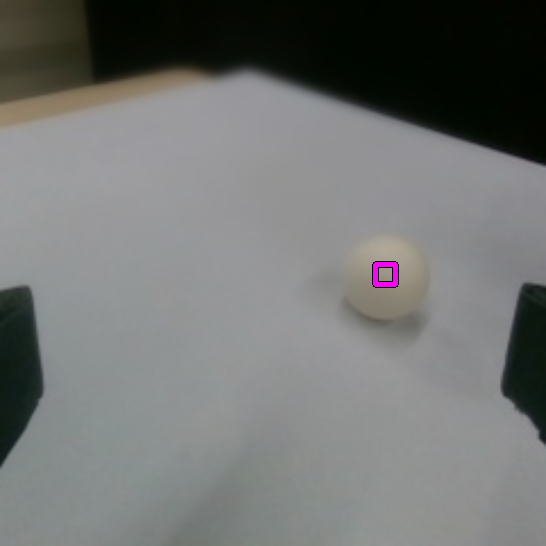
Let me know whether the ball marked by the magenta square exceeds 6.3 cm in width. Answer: No.
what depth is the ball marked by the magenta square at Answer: 21.9 cm.
